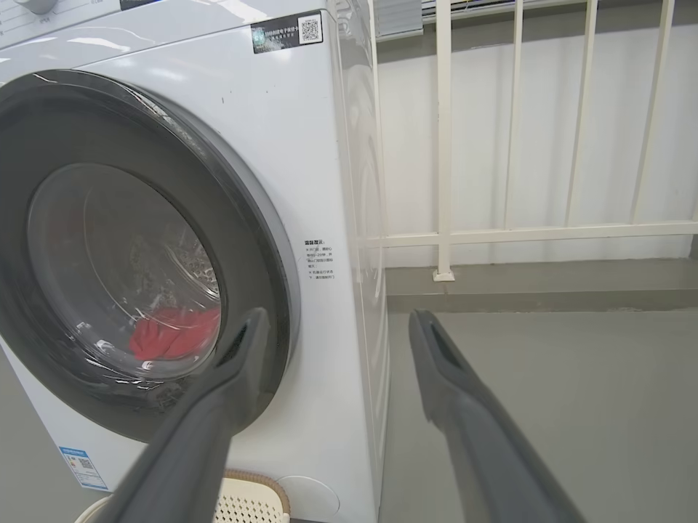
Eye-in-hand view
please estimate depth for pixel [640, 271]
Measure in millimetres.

About 1281 mm.

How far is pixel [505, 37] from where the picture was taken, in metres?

Close to 1.220 m.

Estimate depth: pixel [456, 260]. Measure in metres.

Depth: 1.487 m.

